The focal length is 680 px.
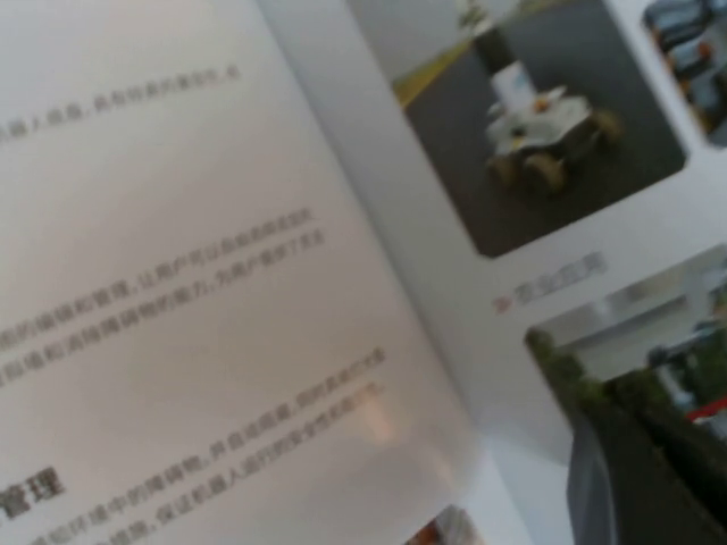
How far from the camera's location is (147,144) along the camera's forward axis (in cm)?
12.1

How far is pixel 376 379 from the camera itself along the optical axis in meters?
0.129

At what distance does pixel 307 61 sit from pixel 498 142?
0.042 meters

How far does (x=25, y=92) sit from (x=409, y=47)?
7.1 centimetres

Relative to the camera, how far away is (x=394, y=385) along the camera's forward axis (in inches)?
5.11

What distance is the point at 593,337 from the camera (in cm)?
13.3

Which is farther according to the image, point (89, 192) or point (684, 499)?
point (89, 192)

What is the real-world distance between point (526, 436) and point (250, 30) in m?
0.097

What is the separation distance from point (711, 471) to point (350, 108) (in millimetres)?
91

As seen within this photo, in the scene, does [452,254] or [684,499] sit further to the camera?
[452,254]

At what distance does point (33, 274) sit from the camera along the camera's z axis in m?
0.111

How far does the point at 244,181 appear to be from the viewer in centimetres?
12.7

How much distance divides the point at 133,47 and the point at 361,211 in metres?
0.051

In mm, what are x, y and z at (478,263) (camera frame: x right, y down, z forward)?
(24, -3, 137)

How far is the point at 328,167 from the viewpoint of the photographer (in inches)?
5.30

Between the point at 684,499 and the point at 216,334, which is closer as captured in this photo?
the point at 684,499

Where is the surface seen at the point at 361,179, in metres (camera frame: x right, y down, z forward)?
(0.000, -0.021, 0.139)

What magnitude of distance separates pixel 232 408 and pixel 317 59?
0.072 m

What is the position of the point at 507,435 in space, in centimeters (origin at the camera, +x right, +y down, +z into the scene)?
(2.9, 3.1, 13.7)

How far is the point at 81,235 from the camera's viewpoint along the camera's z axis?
0.375 ft

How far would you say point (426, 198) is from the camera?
5.43 inches
